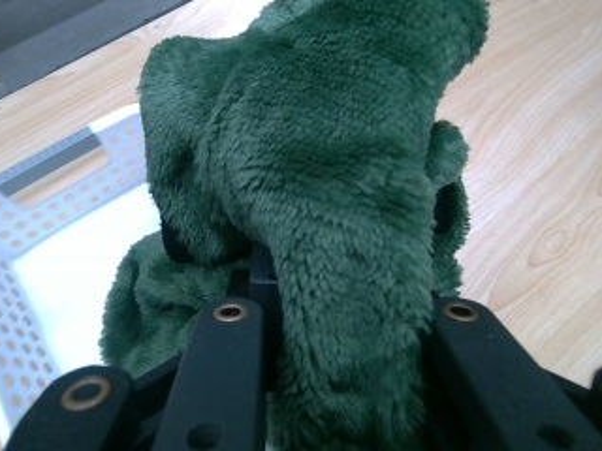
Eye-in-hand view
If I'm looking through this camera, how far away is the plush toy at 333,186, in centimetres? 7.3 cm or so.
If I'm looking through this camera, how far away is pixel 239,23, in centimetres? 46.3 cm or so.
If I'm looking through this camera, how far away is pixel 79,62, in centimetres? 44.0 cm or so.
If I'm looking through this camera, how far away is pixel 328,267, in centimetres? 7.1 cm or so.
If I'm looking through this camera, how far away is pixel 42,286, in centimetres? 32.0 cm or so.
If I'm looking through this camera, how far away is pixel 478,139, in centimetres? 38.5 cm or so.
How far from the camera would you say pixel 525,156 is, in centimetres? Roughly 37.6 cm from the viewpoint.
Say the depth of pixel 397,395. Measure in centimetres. Estimated at 6.9 cm.
